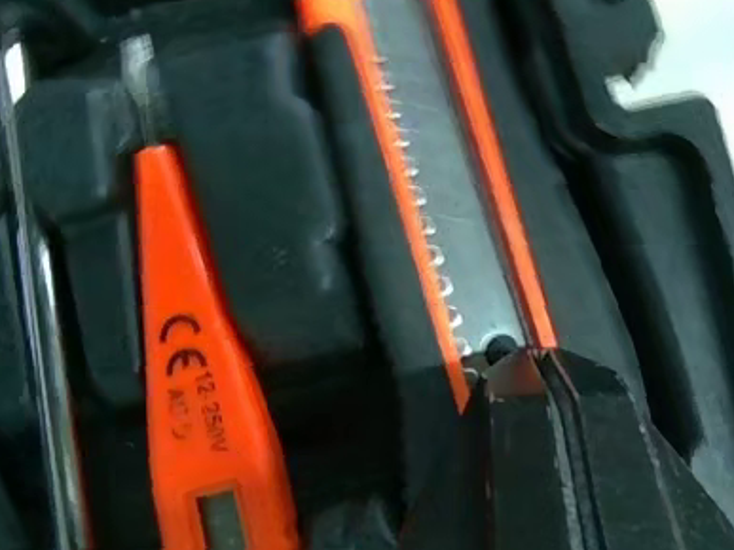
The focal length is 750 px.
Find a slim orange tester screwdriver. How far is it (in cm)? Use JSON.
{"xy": [217, 507], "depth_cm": 9.8}
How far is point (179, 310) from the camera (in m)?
0.102
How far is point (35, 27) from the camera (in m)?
0.112
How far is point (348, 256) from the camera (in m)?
0.105
